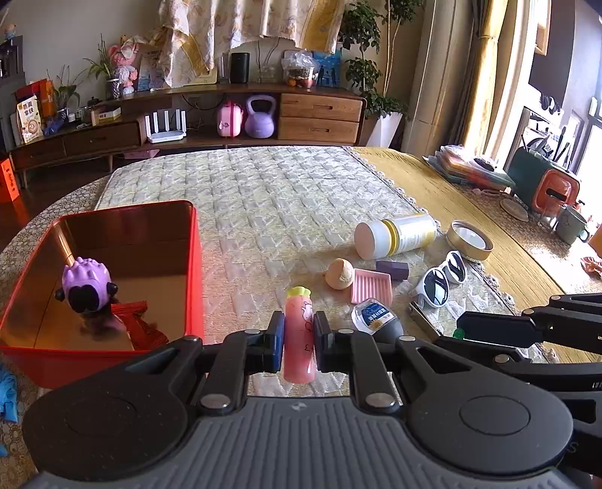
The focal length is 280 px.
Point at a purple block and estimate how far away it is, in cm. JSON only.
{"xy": [392, 270], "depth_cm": 30.1}
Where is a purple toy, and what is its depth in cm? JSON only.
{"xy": [87, 284], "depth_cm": 19.8}
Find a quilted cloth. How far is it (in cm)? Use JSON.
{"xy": [263, 203], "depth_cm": 41.0}
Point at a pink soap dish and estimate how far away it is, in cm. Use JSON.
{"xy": [371, 287], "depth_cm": 29.2}
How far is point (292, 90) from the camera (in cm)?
146.6
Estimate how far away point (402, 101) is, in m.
1.669
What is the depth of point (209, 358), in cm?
8.7
